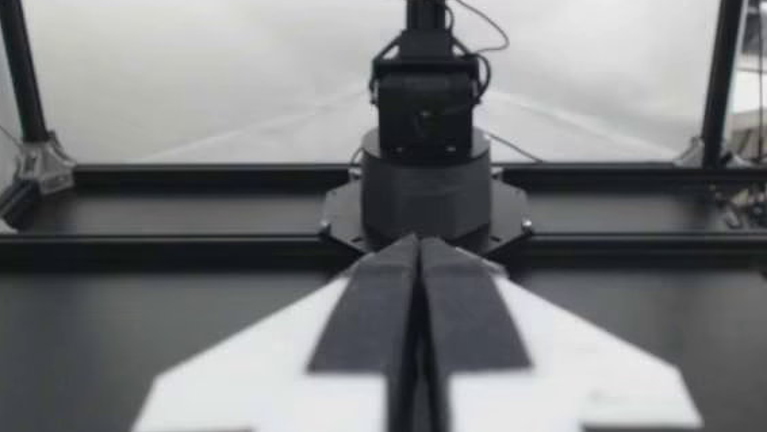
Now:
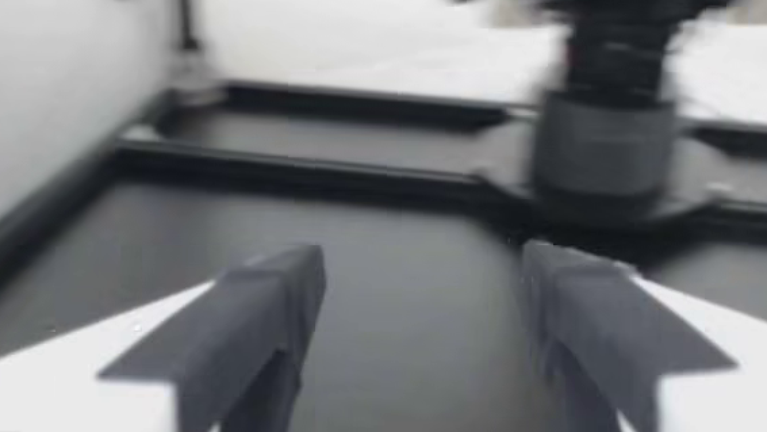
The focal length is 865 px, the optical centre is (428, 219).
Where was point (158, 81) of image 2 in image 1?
[7, 175]
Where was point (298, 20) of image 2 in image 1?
[139, 105]
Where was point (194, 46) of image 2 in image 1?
[35, 137]
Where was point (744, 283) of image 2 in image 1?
[550, 301]
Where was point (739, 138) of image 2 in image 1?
[541, 175]
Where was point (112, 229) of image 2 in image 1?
out of view
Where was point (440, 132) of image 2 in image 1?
[282, 196]
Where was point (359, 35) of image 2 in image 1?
[198, 113]
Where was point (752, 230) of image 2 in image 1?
[555, 255]
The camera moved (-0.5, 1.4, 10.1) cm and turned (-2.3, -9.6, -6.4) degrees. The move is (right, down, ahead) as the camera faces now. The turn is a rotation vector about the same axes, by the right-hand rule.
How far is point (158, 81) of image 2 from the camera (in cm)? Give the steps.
Match in image 1: (7, 175)
Lens distortion: small
Without the rotation = (7, 175) rotated by (2.3, 9.6, 6.4) degrees = (182, 108)
Shift in y = 108 - 81 = 27 px
Pixels from centre = 108 - 219 = -111 px
Depth = (focal length * move down - pixels from centre * move ahead) / shift = (865 * 1.4 - (-111) * 10.1) / 27 = (1211 - (-1121.1)) / 27 = 2332.1 / 27 = 86.4 cm
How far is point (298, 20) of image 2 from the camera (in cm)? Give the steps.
Match in image 1: (139, 105)
Lens distortion: small
Without the rotation = (139, 105) rotated by (2.3, 9.6, 6.4) degrees = (307, 52)
Shift in y = 52 - 20 = 32 px
Pixels from centre = 52 - 219 = -167 px
Depth = (focal length * move down - pixels from centre * move ahead) / shift = (865 * 1.4 - (-167) * 10.1) / 32 = (1211 - (-1686.7)) / 32 = 2897.7 / 32 = 90.6 cm
